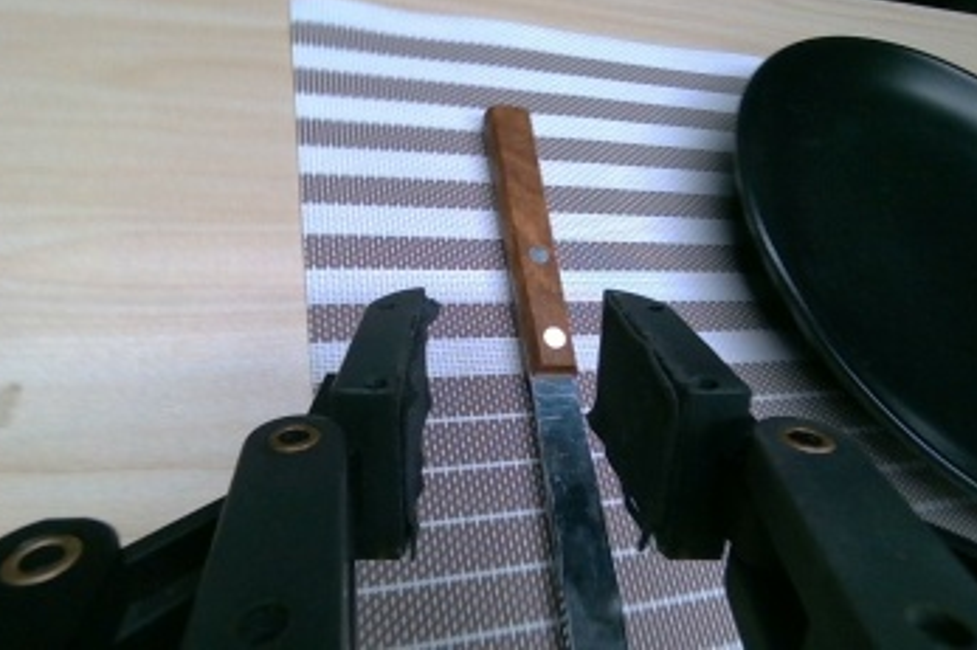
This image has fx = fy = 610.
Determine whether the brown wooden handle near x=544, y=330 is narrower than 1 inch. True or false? True.
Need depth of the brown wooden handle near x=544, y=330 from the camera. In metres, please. 0.170 metres.
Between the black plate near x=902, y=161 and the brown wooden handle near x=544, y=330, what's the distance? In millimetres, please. 191 millimetres.
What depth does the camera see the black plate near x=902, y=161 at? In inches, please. 9.9 inches.
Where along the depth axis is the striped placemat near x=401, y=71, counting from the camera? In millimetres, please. 216 millimetres.
